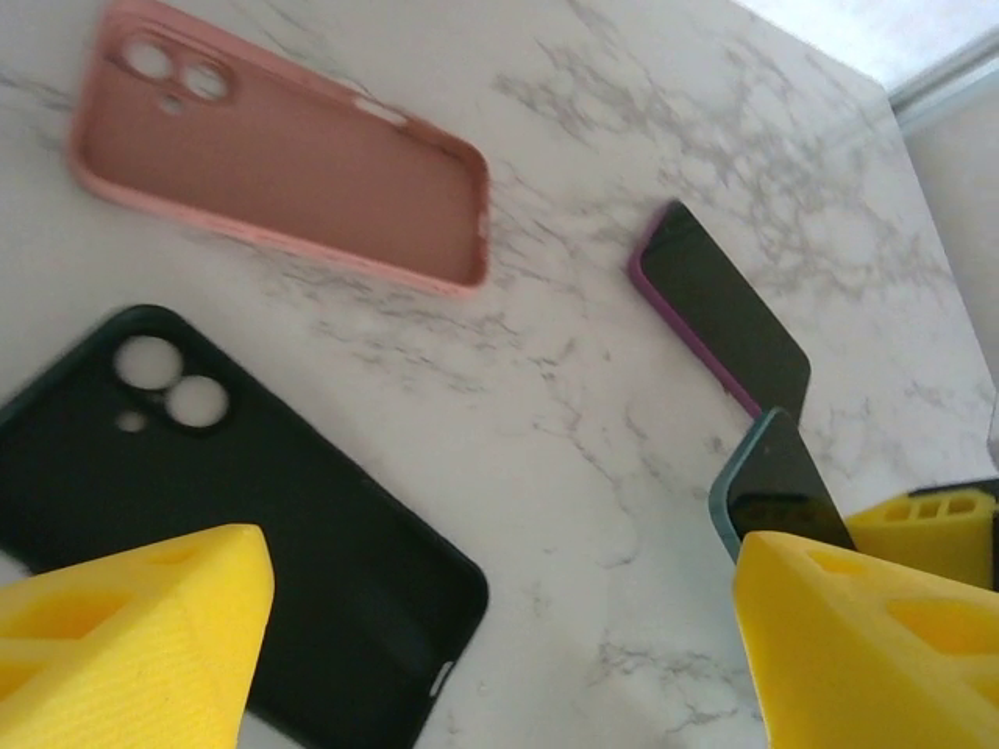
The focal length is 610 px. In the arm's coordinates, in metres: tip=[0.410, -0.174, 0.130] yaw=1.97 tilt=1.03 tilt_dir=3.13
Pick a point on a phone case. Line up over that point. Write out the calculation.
Phone case: at (206, 131)
Where the gripper would land: (290, 586)
Offset right in the image ≈ -0.051 m
Offset up in the image ≈ 0.149 m
Image right, in the arm's axes = (cos(yaw), sin(yaw)) = (cos(1.97), sin(1.97)) = (-0.389, 0.921)
Image up, in the arm's axes = (-sin(yaw), cos(yaw)) = (-0.921, -0.389)
Move = offset right × image right + offset up × image up = -0.051 × (-0.389, 0.921) + 0.149 × (-0.921, -0.389) = (-0.117, -0.105) m
Target = tip + move = (0.410, -0.174) + (-0.117, -0.105) = (0.293, -0.279) m
Length of the move = √((-0.117)² + (-0.105)²) = 0.157 m
Lined up already (within 0.02 m)? 0.157 ≥ 0.02, so no
